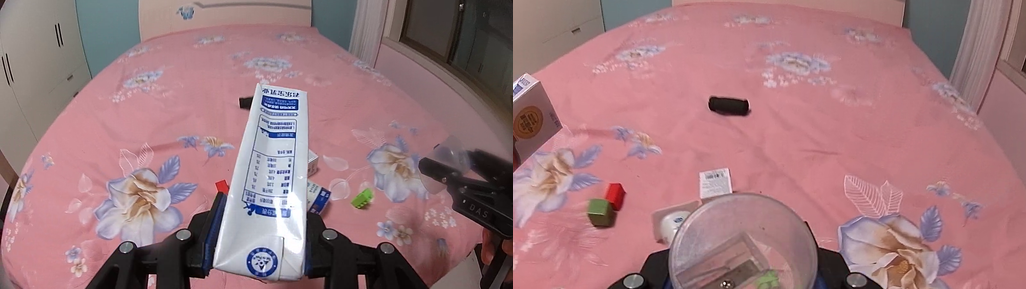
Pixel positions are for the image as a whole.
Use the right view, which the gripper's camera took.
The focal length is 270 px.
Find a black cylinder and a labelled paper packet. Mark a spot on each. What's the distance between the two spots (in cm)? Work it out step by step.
Black cylinder: pixel (728, 105), depth ≈ 56.2 cm
Labelled paper packet: pixel (715, 185), depth ≈ 35.8 cm
Offset across the image ≈ 15.3 cm
Depth offset = 56.2 - 35.8 = 20.4 cm
Straight-line distance = √(offset across the image² + depth offset²) = √(15.3² + 20.4²) = 25.5 cm
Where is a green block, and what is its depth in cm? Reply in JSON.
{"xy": [601, 212], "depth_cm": 33.9}
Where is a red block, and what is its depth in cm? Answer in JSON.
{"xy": [615, 195], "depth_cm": 37.4}
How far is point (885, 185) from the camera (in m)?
0.406
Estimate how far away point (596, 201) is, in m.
0.350
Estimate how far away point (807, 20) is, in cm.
137.2
